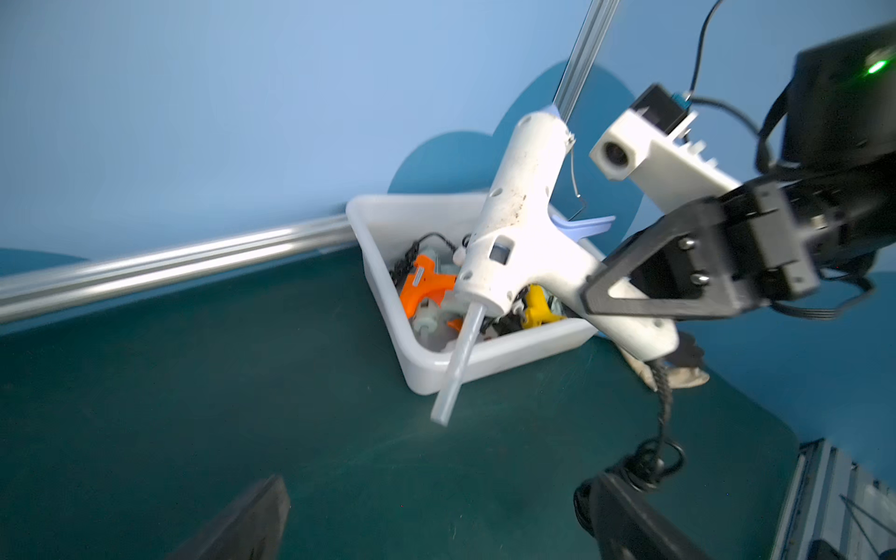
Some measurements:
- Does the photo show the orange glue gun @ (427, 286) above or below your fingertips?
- Above.
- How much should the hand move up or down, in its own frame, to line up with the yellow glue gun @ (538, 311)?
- Down: 0.147 m.
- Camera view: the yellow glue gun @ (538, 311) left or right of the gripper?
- Right.
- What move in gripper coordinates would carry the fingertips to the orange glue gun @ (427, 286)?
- Left: 0.022 m, down: 0.103 m, forward: 0.339 m.
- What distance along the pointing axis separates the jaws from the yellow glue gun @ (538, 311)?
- 0.351 m.
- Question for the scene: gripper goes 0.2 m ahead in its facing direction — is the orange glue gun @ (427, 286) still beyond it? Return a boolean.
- True
